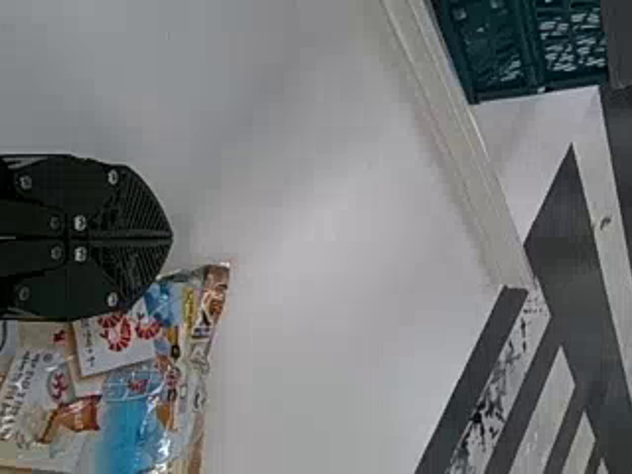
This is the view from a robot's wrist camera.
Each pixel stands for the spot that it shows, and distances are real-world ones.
Operator: Please compute the straight-line distance between point x=615, y=155 and point x=208, y=133.
Robot: roughly 393.9 cm
Operator: depth from camera for point x=285, y=32
Robot: roughly 28.3 cm
Operator: What's the camera depth reading for point x=615, y=155?
Robot: roughly 335.8 cm
Operator: Roughly how much farther back than point x=627, y=68 is point x=514, y=105?
Robot: roughly 18.2 cm
Operator: So is point x=597, y=439 further from the camera than 940 cm, would you say? (Y/N)
Robot: N
Operator: Find the depth of point x=269, y=297.
Robot: roughly 29.4 cm
Operator: What is the distance between the camera and point x=208, y=133?
Robot: roughly 25.3 cm
